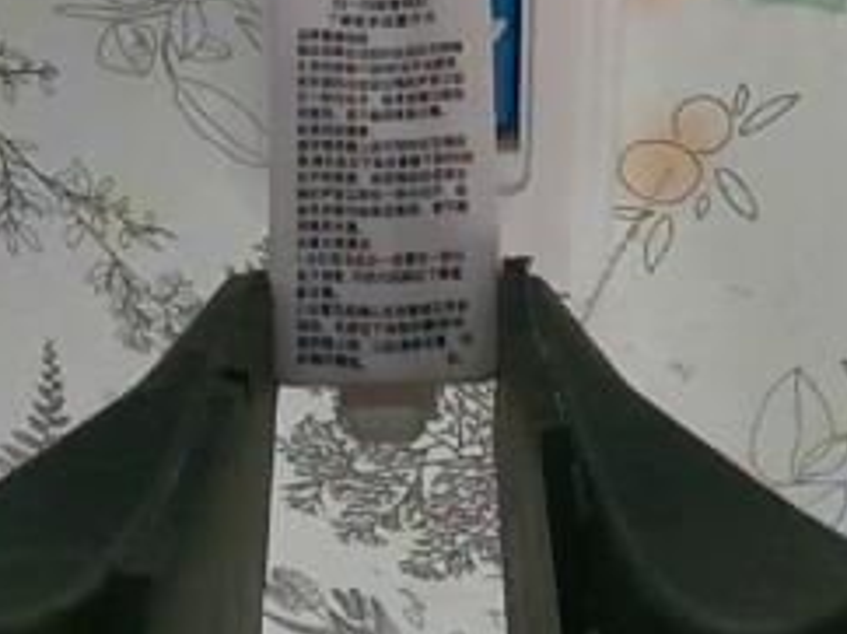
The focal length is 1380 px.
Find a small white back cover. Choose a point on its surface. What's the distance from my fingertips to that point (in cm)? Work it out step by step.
Where the fingertips would meet: pixel (391, 304), depth ≈ 14.9 cm
Small white back cover: pixel (390, 113), depth ≈ 14.4 cm
Ahead = object depth - fingertip depth = 14.4 - 14.9 = -0.5 cm
Right of the fingertips ≈ 0.0 cm
Down from the fingertips ≈ -2.1 cm
Total distance = sqrt(ahead^2 + right^2 + down^2) = sqrt((-0.5)^2 + 0.0^2 + (-2.1)^2) = 2.2 cm
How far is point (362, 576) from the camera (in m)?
0.258
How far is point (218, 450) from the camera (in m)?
0.096
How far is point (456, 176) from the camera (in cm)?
14.2
